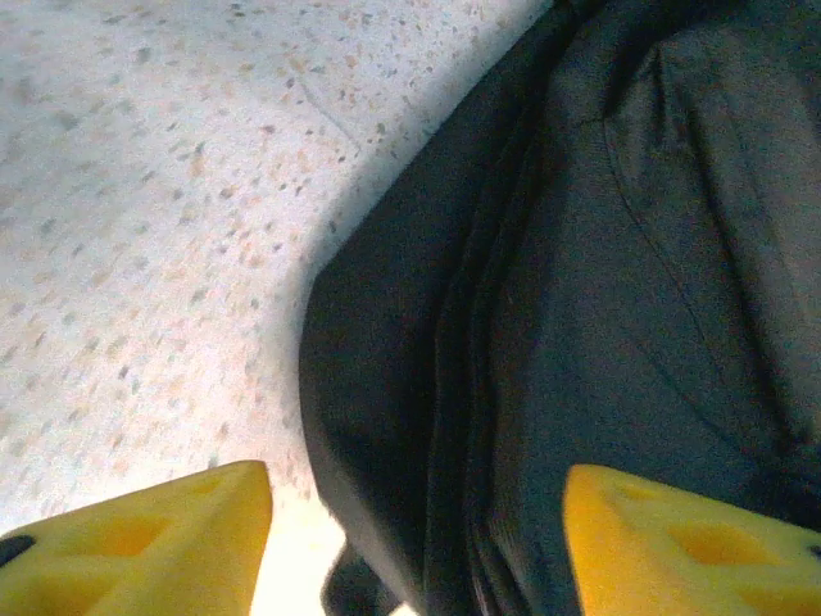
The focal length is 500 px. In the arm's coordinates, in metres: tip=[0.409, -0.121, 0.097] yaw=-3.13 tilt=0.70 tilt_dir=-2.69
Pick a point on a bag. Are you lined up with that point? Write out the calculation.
Bag: pixel (617, 250)
Going straight down, the gripper lands at: (257, 372)
Error right in the image ~ 0.143 m
Error up in the image ~ 0.034 m
Image right, in the arm's axes = (cos(yaw), sin(yaw)) = (cos(-3.13), sin(-3.13)) = (-1.000, -0.012)
Image up, in the arm's axes = (-sin(yaw), cos(yaw)) = (0.012, -1.000)
Move = error right * image right + error up * image up = 0.143 * (-1.000, -0.012) + 0.034 * (0.012, -1.000) = (-0.143, -0.036) m
Goal = tip + move = (0.409, -0.121) + (-0.143, -0.036) = (0.266, -0.157) m
Length of the move = sqrt((-0.143)**2 + (-0.036)**2) = 0.147 m
Lined up (within 0.02 m)? 0.147 >= 0.02, so no
